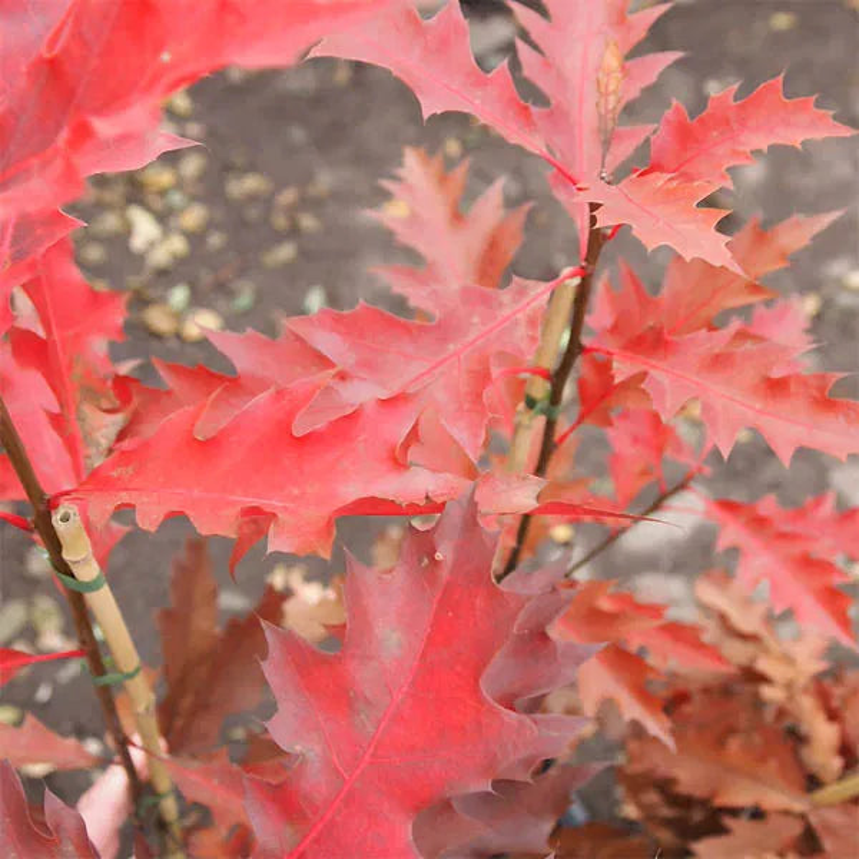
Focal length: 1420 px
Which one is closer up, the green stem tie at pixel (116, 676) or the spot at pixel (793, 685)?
the green stem tie at pixel (116, 676)
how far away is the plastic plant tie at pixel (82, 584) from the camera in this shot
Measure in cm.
54.9 centimeters
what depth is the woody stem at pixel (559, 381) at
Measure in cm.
59.9 centimeters
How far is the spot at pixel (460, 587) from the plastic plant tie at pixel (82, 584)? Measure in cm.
15.7 centimeters
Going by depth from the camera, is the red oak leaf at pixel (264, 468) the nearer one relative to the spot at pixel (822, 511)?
yes
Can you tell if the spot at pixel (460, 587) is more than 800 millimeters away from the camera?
no
